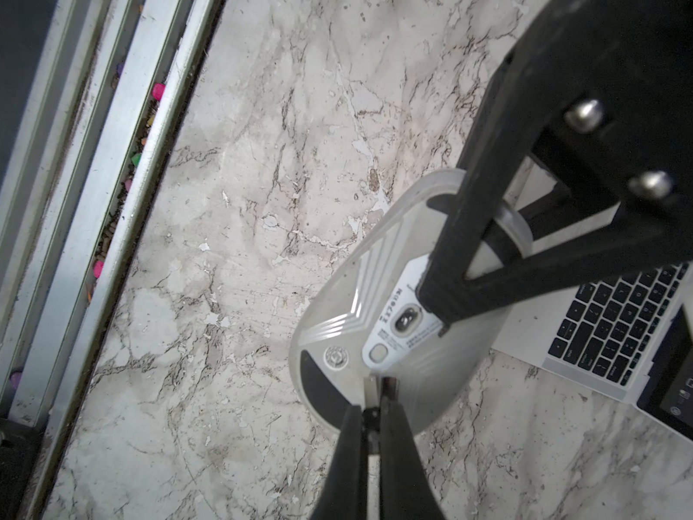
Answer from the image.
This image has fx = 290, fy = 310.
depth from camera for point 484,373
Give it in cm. 28.1 cm
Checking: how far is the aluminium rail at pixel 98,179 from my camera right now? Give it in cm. 23.9 cm
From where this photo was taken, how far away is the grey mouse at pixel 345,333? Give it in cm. 10.6 cm
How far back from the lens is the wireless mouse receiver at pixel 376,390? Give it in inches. 4.0 in
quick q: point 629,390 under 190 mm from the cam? no
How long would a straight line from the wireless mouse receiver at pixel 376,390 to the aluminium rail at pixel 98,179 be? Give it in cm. 26.3 cm
